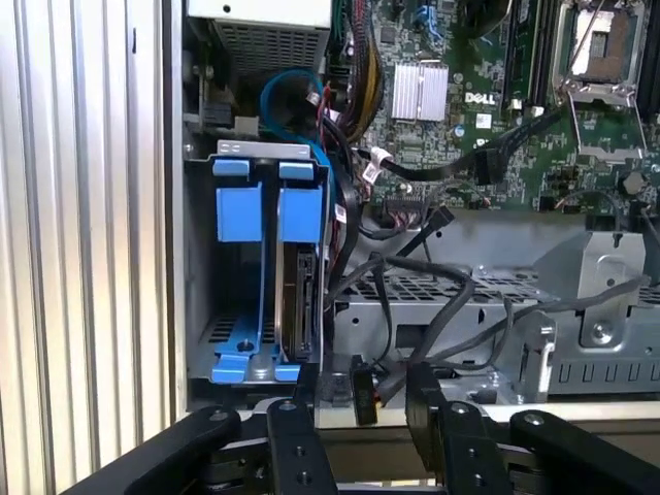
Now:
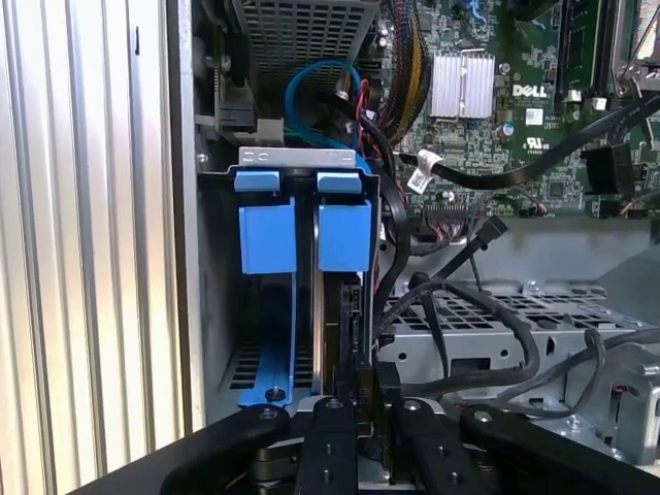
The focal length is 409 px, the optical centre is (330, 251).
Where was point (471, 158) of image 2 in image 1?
[428, 155]
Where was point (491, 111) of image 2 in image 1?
[445, 115]
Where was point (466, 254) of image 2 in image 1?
[419, 238]
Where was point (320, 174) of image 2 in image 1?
[281, 164]
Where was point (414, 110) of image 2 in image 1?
[371, 113]
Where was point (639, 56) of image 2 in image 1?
[575, 72]
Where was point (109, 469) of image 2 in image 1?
[100, 423]
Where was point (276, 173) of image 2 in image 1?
[247, 162]
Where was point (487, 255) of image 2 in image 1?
[442, 241]
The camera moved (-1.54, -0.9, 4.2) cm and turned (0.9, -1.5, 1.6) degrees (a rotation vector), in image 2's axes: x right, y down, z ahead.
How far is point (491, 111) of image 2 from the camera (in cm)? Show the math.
Same point in image 1: (445, 115)
Lens distortion: small
Corrected for the turn = (445, 115) rotated by (-0.9, 1.5, -1.6) degrees = (452, 118)
Disparity in x = 452 - 491 = -39 px
Pixels from centre = 452 - 330 = 122 px
Depth = (focal length * move right - pixels from centre * move ahead) / disparity = (409 * (-1.54) - 122 * 4.2) / (-39) = (-629.86 - 512.4) / (-39) = -1142.26 / (-39) = 29.3 cm
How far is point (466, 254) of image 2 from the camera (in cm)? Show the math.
Same point in image 1: (419, 238)
Lens distortion: small
Corrected for the turn = (419, 238) rotated by (-0.9, 1.5, -1.6) degrees = (430, 242)
Disparity in x = 430 - 466 = -36 px
Pixels from centre = 430 - 330 = 100 px
Depth = (focal length * move right - pixels from centre * move ahead) / disparity = (409 * (-1.54) - 100 * 4.2) / (-36) = (-629.86 - 420) / (-36) = -1049.86 / (-36) = 29.2 cm
